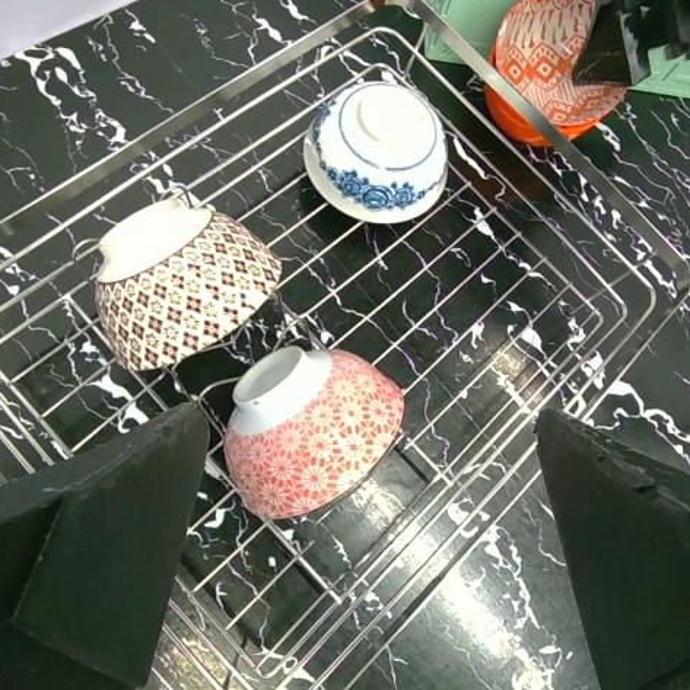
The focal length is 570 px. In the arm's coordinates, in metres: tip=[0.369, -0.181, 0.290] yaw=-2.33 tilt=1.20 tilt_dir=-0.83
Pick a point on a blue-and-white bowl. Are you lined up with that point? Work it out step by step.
Blue-and-white bowl: at (374, 142)
Spot straight below the gripper: (319, 476)
Offset right in the picture ≈ 0.030 m
Offset up in the picture ≈ 0.239 m
Picture right, in the arm's axes = (cos(yaw), sin(yaw)) = (cos(-2.33), sin(-2.33)) = (-0.688, -0.725)
Picture up, in the arm's axes = (-sin(yaw), cos(yaw)) = (0.725, -0.688)
Move = offset right * picture right + offset up * picture up = 0.030 * (-0.688, -0.725) + 0.239 * (0.725, -0.688) = (0.153, -0.186) m
New position = tip + move = (0.369, -0.181) + (0.153, -0.186) = (0.522, -0.367) m
Distance to move = sqrt(0.153^2 + (-0.186)^2) = 0.241 m
Lined up (within 0.02 m)? 0.241 >= 0.02, so no
